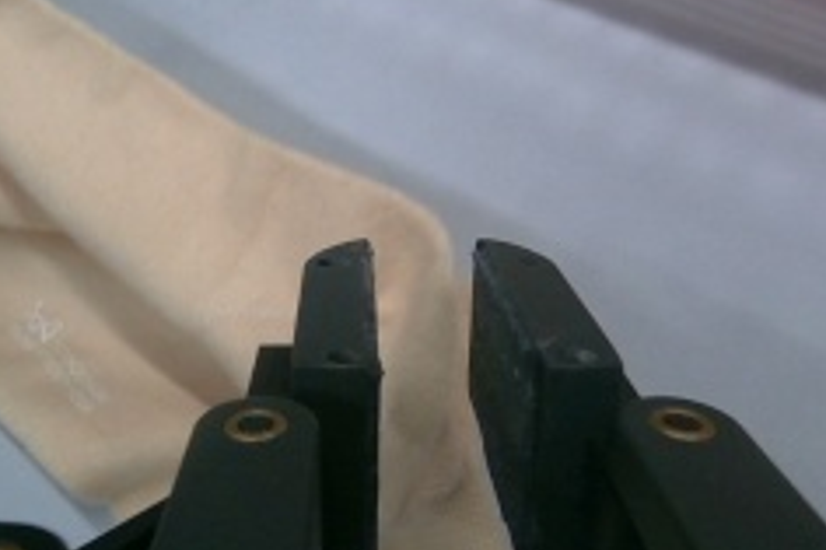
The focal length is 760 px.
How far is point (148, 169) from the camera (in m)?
0.162
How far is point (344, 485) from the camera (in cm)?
7.4
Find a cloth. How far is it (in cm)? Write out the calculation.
Location: (82, 229)
Edge pixels: (48, 469), (286, 153)
Size in pixels = √((286 − 48)² + (469 − 153)²) = 396 px
True size ≈ 8.3 cm
Depth = focal length × true size ÷ size in pixels = 760 × 8.3 ÷ 396 = 15.9 cm
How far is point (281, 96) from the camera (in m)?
0.200
